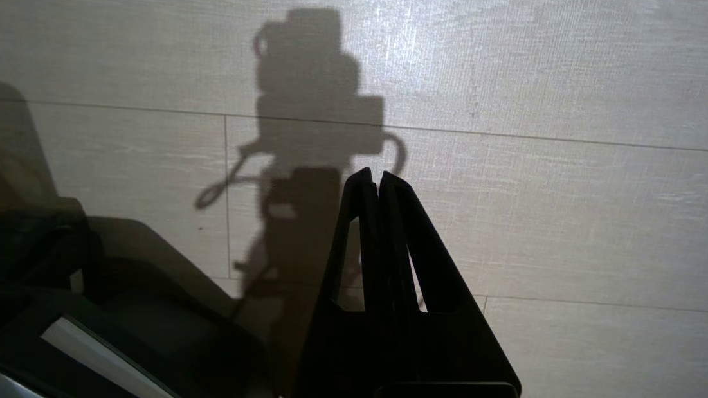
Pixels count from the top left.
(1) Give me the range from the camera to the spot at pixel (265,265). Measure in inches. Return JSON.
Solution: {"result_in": 19.5}
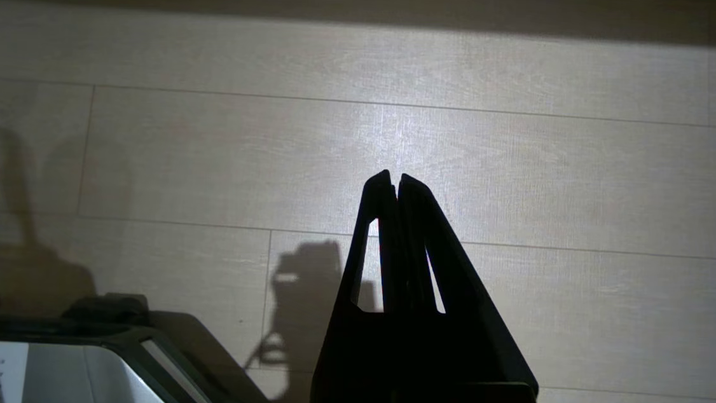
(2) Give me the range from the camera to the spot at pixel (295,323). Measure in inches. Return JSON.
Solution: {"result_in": 23.1}
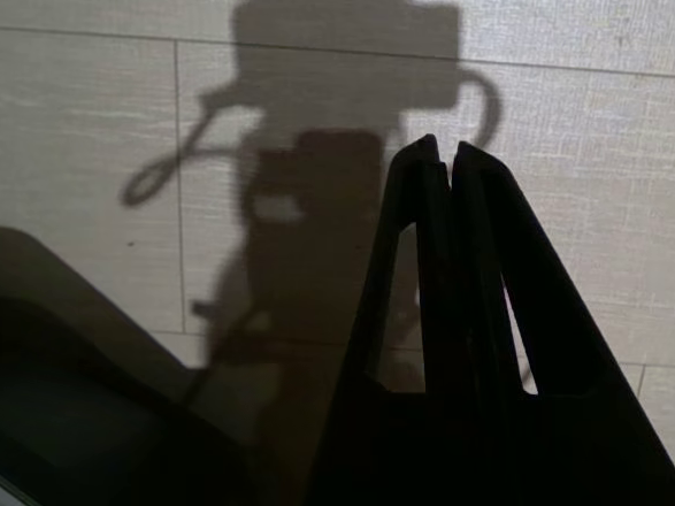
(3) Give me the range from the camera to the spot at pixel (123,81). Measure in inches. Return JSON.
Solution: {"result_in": 17.6}
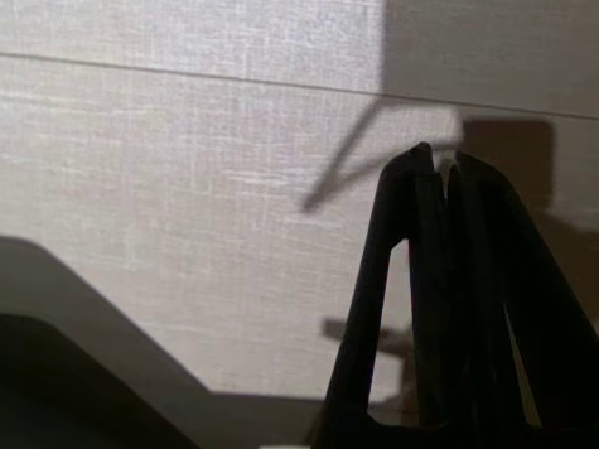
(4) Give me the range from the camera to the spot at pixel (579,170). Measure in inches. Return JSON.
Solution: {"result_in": 16.9}
